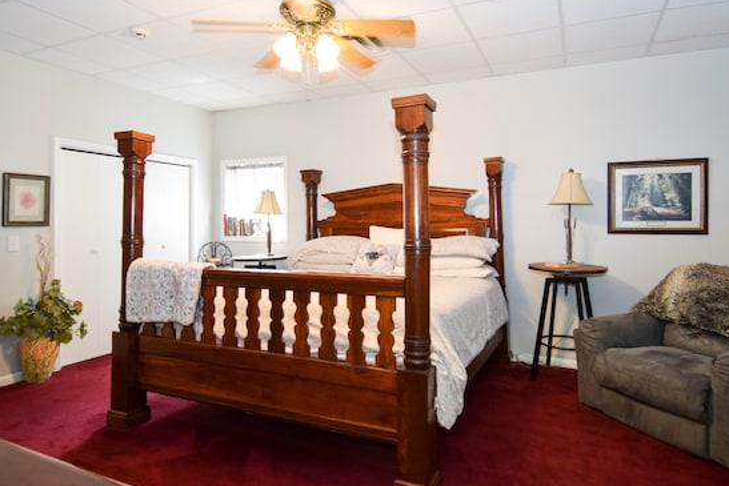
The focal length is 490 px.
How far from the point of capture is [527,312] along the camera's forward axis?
13.7 ft

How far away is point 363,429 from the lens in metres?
2.20

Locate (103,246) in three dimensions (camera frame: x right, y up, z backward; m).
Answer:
(-2.34, -0.03, -4.34)

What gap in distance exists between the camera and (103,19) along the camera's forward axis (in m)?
3.01

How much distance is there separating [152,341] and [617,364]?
2686 mm

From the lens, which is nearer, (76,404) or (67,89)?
(76,404)

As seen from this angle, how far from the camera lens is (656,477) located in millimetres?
2319

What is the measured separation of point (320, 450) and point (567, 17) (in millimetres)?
2923

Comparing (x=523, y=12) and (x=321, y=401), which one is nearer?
(x=321, y=401)

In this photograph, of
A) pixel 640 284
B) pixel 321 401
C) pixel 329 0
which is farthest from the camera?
pixel 640 284

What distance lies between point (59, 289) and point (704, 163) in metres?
4.98

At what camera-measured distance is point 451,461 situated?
248 centimetres

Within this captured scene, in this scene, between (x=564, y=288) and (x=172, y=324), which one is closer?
(x=172, y=324)

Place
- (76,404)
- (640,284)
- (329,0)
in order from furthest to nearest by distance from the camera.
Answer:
1. (640,284)
2. (76,404)
3. (329,0)

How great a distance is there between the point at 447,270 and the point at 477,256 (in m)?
0.26

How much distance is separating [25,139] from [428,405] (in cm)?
363

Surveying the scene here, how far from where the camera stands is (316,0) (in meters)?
2.37

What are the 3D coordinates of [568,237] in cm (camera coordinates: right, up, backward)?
(160, 4, -385)

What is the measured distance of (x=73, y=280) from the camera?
4.12m

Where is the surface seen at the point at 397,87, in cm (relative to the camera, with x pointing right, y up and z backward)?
(31, 144, -445)

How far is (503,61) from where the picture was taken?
149 inches

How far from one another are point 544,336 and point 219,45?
329cm

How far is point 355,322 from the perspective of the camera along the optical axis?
2.25 m
